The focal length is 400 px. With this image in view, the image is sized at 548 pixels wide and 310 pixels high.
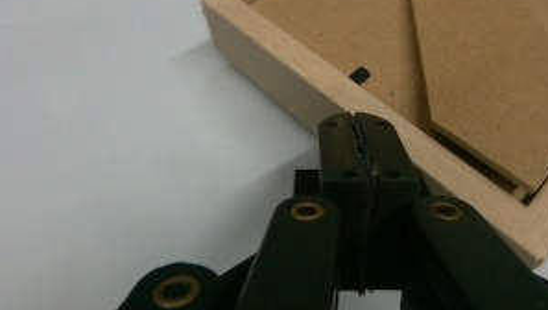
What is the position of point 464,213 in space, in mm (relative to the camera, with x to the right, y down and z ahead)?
(32, 10, 66)

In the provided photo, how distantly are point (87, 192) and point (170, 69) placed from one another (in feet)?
0.180

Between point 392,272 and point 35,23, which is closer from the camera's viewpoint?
point 392,272

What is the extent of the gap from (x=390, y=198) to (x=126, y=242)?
0.285 feet

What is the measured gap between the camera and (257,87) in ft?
0.493

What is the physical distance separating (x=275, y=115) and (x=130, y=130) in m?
0.052

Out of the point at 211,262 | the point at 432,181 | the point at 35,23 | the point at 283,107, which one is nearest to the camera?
the point at 432,181

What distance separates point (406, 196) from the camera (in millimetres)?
71

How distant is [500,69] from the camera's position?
0.112m

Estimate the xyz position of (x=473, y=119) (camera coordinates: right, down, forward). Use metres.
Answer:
(0.054, -0.010, 0.103)

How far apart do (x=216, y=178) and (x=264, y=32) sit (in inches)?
1.95

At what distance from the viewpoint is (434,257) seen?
5.9cm

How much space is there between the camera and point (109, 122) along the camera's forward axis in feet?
0.489

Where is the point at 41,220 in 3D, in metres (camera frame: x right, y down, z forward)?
(-0.071, 0.020, 0.133)

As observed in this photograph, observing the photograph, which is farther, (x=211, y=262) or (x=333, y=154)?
(x=211, y=262)

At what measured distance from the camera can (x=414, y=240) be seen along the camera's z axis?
0.219 ft

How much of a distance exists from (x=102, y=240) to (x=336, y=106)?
0.268 ft

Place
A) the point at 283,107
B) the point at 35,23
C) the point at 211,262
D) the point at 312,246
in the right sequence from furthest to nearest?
the point at 35,23, the point at 283,107, the point at 211,262, the point at 312,246

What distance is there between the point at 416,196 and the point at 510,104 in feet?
0.187

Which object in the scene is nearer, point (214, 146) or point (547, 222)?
point (547, 222)

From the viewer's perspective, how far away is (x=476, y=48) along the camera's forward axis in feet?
0.382

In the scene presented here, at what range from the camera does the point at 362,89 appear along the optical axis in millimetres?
101

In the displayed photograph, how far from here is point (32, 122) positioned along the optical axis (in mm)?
153
